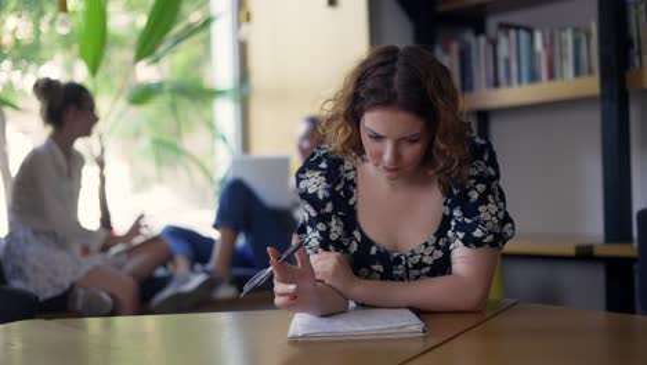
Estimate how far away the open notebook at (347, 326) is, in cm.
131.7
